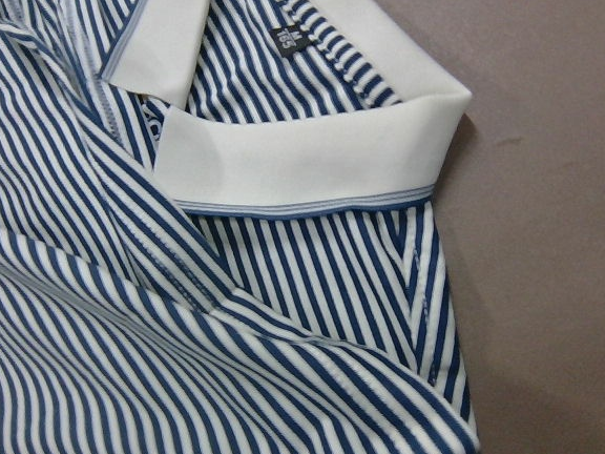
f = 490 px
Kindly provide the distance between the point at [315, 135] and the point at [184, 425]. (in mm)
Close to 121 mm.
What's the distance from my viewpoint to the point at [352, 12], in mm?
203 mm or so.
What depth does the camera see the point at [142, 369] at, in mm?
It's roughly 192 mm from the lens.
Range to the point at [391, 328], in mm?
About 170 mm from the camera.
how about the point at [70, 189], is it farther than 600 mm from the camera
No
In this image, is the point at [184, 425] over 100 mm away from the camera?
Yes
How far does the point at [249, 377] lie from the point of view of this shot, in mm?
173 mm from the camera.
